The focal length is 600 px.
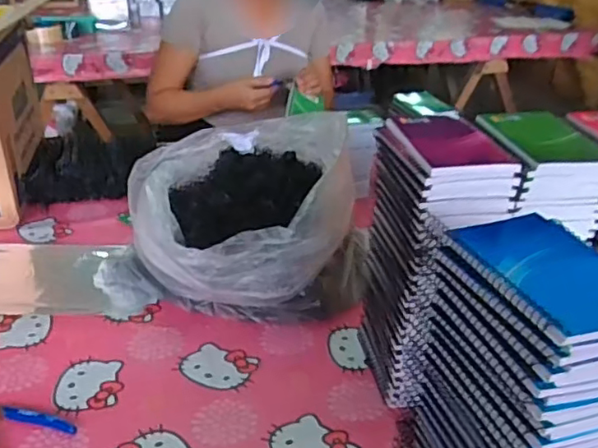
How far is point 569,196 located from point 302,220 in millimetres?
294

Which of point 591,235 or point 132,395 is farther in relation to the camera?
point 132,395

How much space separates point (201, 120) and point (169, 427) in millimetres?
910

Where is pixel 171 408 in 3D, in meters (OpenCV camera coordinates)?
(-0.139, 0.201, 0.638)

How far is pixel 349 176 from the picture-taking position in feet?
2.691

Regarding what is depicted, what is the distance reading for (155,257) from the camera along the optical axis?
2.524ft

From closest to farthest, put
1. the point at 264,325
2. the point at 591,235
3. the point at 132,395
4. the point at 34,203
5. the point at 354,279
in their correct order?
the point at 591,235
the point at 132,395
the point at 264,325
the point at 354,279
the point at 34,203

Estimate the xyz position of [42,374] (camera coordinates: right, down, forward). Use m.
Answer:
(-0.299, 0.175, 0.678)

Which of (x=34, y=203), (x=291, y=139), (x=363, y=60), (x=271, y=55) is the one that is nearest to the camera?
(x=291, y=139)

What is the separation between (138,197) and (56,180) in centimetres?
29.8

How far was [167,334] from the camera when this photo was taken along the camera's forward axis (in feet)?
2.444

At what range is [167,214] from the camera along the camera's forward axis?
78.4 cm

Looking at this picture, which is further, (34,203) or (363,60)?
(363,60)

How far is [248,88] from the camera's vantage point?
1312 millimetres

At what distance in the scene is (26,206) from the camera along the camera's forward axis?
1.040 metres

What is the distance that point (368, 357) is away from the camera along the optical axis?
0.713 m

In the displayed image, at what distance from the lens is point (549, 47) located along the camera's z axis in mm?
2587

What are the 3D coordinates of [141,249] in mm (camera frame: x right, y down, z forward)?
(-212, 35, 796)

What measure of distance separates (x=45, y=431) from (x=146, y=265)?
259 mm

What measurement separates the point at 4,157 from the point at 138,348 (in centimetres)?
42.2

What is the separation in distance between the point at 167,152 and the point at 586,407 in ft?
2.269

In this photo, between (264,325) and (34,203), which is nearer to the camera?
(264,325)

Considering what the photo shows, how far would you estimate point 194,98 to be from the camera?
55.05 inches
